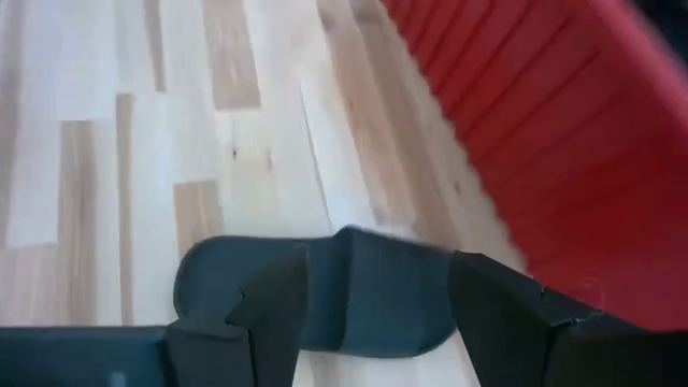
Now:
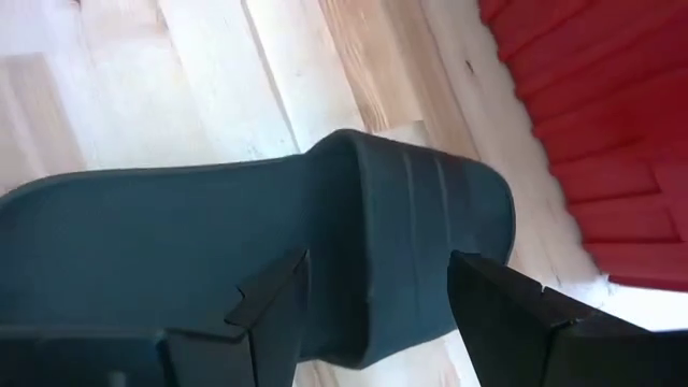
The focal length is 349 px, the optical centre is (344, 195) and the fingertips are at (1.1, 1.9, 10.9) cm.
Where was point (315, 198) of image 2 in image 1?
[332, 258]
